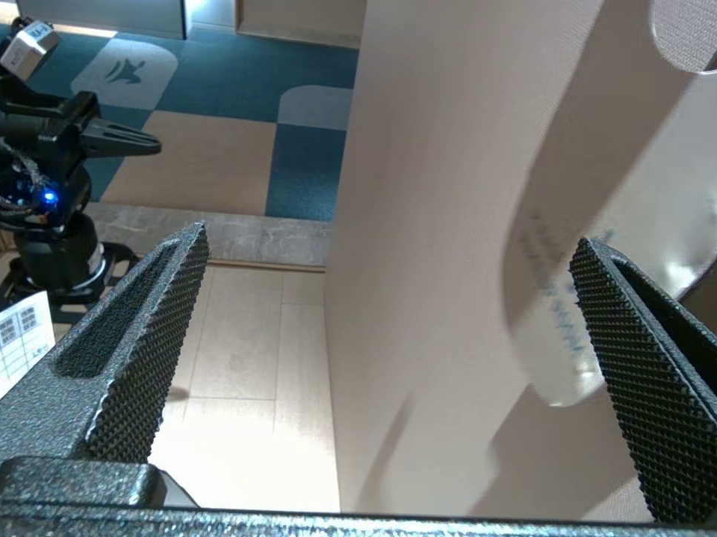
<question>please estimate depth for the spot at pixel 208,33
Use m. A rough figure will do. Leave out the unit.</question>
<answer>2.72</answer>
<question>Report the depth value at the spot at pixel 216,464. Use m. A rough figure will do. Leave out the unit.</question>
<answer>0.99</answer>
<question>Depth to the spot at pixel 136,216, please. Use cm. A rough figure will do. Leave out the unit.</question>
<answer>147</answer>
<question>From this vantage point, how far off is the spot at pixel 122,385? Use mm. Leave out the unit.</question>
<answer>74</answer>
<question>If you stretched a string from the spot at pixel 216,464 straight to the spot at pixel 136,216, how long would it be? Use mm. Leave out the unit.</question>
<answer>835</answer>
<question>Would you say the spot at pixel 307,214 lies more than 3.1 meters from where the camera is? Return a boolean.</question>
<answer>False</answer>
